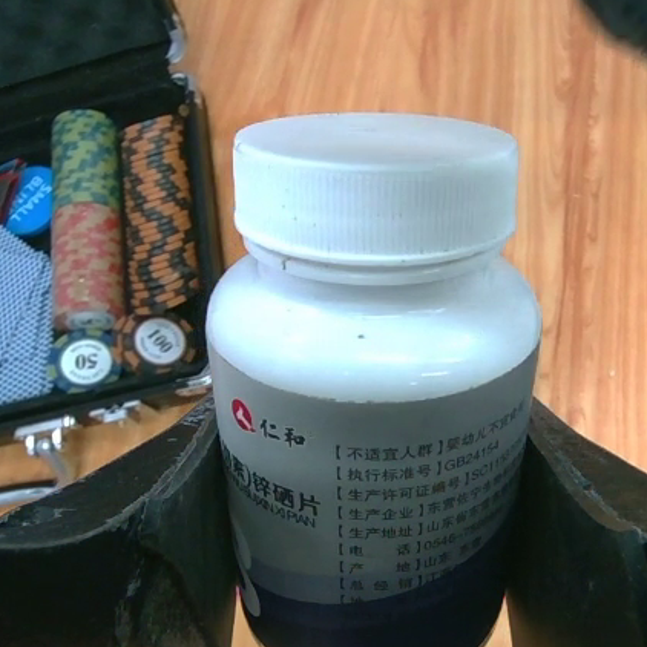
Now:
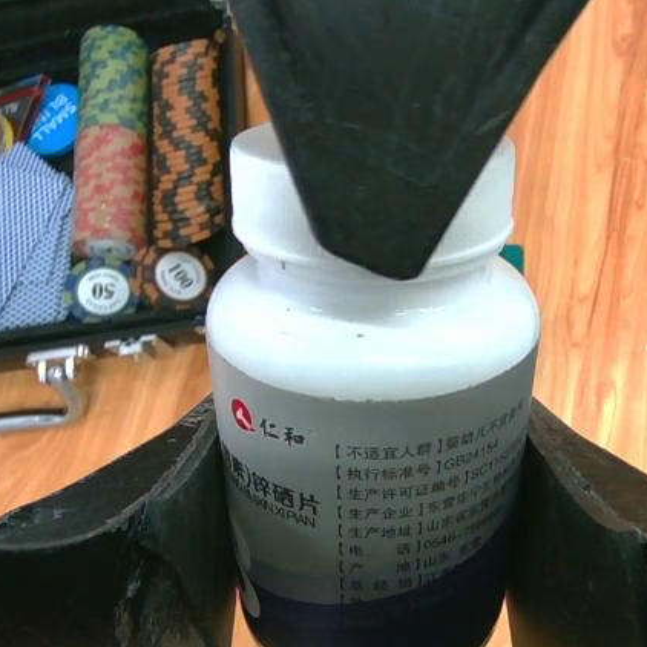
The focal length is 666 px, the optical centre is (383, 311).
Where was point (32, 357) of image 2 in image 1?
[20, 432]
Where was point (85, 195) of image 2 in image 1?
[63, 271]
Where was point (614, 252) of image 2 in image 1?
[572, 284]
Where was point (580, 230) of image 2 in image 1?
[538, 266]
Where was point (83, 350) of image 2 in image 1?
[69, 420]
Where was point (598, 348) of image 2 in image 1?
[565, 378]
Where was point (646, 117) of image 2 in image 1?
[591, 154]
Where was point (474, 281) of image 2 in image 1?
moved
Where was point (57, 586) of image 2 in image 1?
on the gripper
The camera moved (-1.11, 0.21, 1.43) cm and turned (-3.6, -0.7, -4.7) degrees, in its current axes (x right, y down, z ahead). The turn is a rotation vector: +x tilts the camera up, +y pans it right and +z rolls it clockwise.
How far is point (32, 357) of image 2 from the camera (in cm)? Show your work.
In image 1: (20, 432)
Lens distortion: small
Corrected for the turn = (20, 432) rotated by (3.6, 0.7, 4.7) degrees = (26, 359)
Shift in x = 26 - 32 = -6 px, too small to triangulate
Depth ≈ 33.4 cm
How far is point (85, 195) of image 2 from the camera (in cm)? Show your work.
In image 1: (63, 271)
Lens distortion: small
Corrected for the turn = (63, 271) rotated by (3.6, 0.7, 4.7) degrees = (77, 203)
Shift in x = 77 - 85 = -8 px, too small to triangulate
Depth ≈ 35.2 cm
